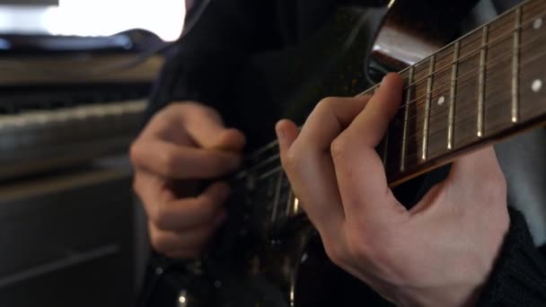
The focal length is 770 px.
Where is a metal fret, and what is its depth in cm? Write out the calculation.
Position in the image: (515, 65)
Edge pixels: (514, 122), (519, 6)
Size in pixels = √((519 - 514)² + (122 - 6)²) = 116 px
Real size ≈ 5.0 cm
Depth = focal length · real size / size in pixels = 770 · 5.0 / 116 = 33.2 cm
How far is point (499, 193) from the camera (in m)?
0.39
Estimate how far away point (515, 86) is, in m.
0.33
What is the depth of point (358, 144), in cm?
37.2
